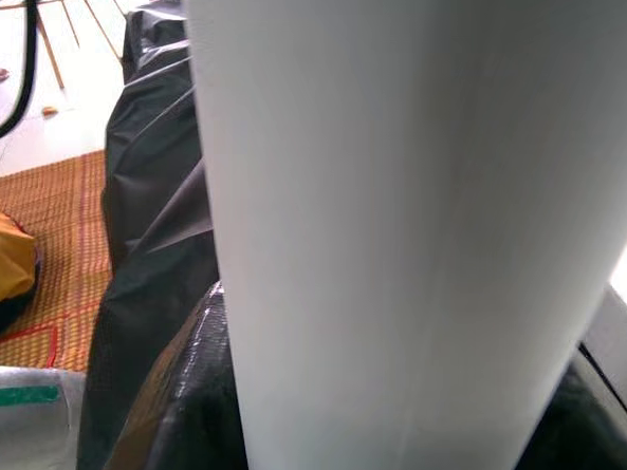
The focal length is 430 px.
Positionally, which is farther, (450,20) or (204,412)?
(204,412)

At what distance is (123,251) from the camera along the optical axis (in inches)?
9.66

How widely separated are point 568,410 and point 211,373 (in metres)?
0.052

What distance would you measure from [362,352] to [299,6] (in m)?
0.040

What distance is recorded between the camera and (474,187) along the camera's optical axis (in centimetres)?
4.4

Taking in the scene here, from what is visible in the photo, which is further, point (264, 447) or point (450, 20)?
point (264, 447)

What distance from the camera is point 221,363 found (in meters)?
0.062

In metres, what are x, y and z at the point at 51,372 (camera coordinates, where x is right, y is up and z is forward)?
(-0.221, -0.116, 0.359)

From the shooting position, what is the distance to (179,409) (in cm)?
5.8

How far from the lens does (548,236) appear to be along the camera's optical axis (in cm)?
4.8

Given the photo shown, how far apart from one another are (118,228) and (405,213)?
9.87 inches

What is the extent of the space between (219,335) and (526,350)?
4.4 centimetres

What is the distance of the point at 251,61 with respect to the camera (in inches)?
1.76

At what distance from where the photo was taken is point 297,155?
46 millimetres

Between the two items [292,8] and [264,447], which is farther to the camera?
[264,447]

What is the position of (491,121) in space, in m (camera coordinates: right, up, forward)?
(0.018, 0.011, 0.042)

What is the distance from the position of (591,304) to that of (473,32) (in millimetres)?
41

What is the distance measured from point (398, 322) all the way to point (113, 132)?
1.089 ft

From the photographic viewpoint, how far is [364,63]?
1.62 inches

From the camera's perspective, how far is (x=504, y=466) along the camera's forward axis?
0.206 ft

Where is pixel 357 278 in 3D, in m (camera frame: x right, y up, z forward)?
(0.005, -0.005, 0.050)
